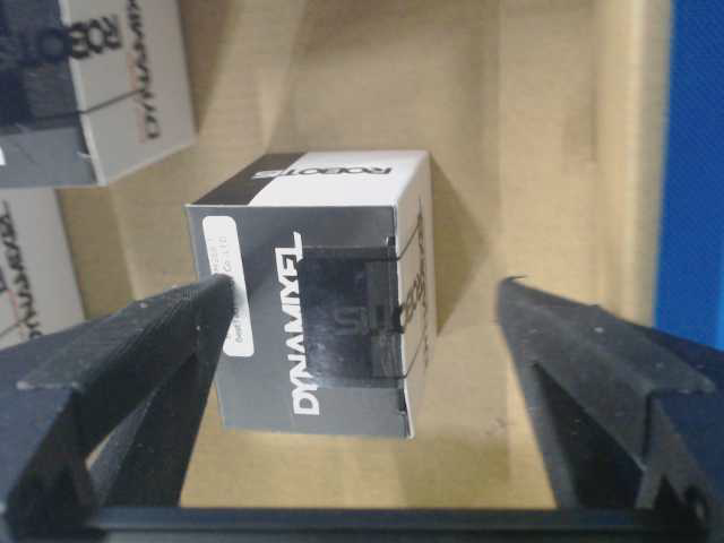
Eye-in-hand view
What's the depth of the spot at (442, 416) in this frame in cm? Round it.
23 centimetres
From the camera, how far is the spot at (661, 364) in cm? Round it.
10 centimetres
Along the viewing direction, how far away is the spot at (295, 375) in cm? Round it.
17 centimetres
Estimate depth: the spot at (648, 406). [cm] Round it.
9 centimetres
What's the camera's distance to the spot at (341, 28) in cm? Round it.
19 centimetres
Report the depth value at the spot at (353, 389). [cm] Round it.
17 centimetres
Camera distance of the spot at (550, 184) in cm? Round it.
20 centimetres
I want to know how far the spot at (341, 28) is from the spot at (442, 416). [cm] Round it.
12 centimetres
